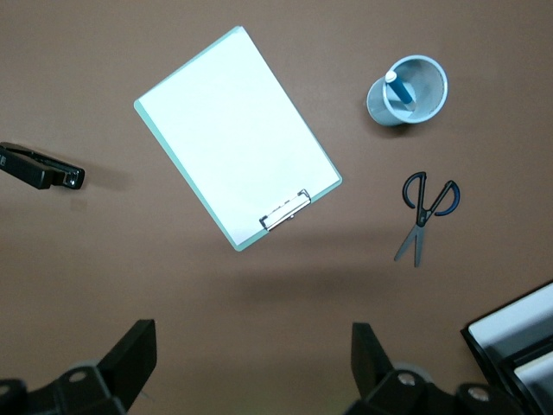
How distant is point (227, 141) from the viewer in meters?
0.563

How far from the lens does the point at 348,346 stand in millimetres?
603

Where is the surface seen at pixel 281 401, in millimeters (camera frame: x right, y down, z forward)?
(5, 359, 619)

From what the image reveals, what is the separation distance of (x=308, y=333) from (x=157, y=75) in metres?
0.517

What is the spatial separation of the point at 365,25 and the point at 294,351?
57.2 cm

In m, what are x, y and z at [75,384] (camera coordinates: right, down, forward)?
(-0.062, 0.053, 0.101)

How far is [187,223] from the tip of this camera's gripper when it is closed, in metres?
0.445

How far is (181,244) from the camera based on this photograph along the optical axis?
1.926ft

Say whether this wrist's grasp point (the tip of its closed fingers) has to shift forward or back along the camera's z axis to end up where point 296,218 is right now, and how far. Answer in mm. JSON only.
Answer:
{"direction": "forward", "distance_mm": 414}

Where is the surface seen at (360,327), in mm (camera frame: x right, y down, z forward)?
(35, 50, 141)

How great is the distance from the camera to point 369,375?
4.70 inches

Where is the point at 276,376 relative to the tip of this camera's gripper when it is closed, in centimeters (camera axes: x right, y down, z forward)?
(0.6, 24.9, 44.9)

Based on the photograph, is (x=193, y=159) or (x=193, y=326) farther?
(x=193, y=326)

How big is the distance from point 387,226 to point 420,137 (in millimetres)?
159

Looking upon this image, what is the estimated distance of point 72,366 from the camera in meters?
0.618

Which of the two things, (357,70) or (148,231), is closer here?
(357,70)

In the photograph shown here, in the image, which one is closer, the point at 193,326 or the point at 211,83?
the point at 211,83

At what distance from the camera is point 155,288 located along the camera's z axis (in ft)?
1.961

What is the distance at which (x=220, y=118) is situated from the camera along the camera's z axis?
1.833 ft

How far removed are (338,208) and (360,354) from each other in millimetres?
452

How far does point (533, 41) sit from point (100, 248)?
31.66 inches

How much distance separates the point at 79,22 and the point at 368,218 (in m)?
0.581

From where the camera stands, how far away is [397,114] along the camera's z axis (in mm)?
458

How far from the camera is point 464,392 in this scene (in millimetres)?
97

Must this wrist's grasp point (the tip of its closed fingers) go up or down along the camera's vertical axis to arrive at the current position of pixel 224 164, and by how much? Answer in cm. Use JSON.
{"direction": "up", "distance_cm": 13.5}
